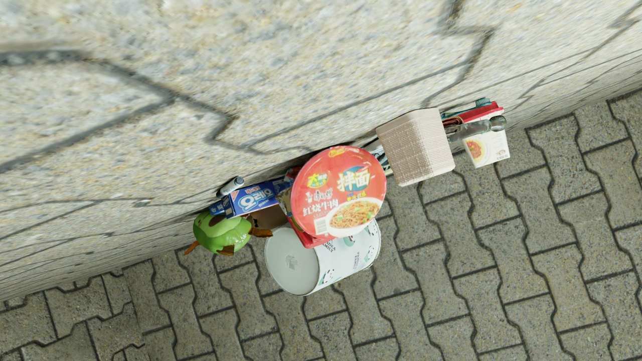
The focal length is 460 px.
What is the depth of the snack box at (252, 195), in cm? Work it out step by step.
Endpoints: (222, 206), (291, 184)
Physical size ≈ 16.3 cm
Size in pixels = sqrt((291 - 222)^2 + (206 - 184)^2) = 72 px
Depth = focal length * physical size / size in pixels = 460 * 16.3 / 72 = 104.1 cm
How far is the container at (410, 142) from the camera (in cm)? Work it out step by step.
Endpoints: (405, 113), (428, 178)
Physical size ≈ 11.9 cm
Size in pixels = sqrt((428 - 405)^2 + (178 - 113)^2) = 69 px
Depth = focal length * physical size / size in pixels = 460 * 11.9 / 69 = 79.3 cm
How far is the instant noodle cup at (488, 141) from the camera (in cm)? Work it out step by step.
Endpoints: (480, 107), (488, 164)
Physical size ≈ 12.9 cm
Size in pixels = sqrt((488 - 480)^2 + (164 - 107)^2) = 58 px
Depth = focal length * physical size / size in pixels = 460 * 12.9 / 58 = 102.3 cm
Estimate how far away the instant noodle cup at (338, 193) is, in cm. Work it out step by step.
Endpoints: (290, 193), (386, 193)
Physical size ≈ 18.4 cm
Size in pixels = 386 - 290 = 96 px
Depth = focal length * physical size / size in pixels = 460 * 18.4 / 96 = 88.2 cm
